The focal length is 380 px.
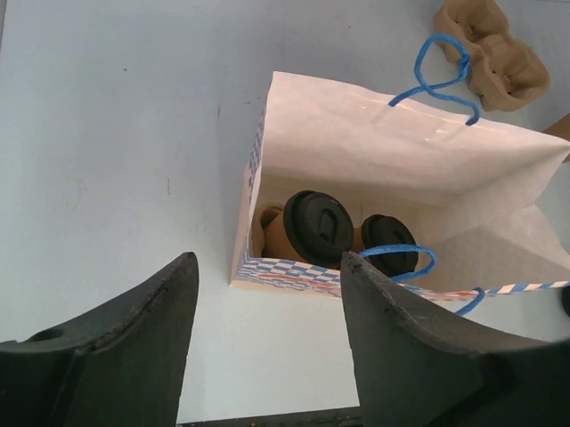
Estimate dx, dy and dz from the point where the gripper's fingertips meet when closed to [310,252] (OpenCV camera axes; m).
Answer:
(0.032, 0.021, 0.239)

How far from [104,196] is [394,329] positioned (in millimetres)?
520

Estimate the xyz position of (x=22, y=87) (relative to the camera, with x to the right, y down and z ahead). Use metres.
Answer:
(-0.379, -0.182, 0.536)

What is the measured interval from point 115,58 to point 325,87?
41.1 centimetres

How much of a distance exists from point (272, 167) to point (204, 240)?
145mm

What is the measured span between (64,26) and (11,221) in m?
0.308

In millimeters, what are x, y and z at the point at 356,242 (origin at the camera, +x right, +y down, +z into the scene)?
(84, 34, 454)

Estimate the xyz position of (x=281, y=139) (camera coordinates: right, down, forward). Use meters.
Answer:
(-0.004, -0.081, 0.417)

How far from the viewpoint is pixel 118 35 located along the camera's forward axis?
583 millimetres

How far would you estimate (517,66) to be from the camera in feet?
2.132

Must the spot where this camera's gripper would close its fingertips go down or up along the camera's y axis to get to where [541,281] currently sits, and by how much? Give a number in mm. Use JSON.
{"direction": "down", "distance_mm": 40}

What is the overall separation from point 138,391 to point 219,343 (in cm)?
45.1

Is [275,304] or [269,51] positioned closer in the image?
[275,304]

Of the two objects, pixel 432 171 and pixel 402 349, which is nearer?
pixel 402 349

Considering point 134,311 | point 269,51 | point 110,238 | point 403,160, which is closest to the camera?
point 134,311

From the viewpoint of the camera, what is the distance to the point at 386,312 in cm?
9.0

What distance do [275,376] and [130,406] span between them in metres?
0.471

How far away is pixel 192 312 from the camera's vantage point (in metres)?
0.137

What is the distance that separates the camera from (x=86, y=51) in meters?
0.568

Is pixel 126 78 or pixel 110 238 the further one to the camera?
pixel 126 78

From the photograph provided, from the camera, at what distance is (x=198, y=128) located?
572 mm

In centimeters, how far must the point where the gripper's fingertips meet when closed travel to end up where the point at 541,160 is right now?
31.9

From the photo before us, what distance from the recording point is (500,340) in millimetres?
67

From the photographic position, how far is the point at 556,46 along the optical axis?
2.452 ft

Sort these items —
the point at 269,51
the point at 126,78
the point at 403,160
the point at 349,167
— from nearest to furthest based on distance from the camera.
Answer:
the point at 403,160
the point at 349,167
the point at 126,78
the point at 269,51

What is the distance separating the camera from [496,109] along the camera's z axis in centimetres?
68.2

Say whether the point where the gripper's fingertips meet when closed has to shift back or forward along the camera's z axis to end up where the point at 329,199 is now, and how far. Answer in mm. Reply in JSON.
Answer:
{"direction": "forward", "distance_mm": 275}
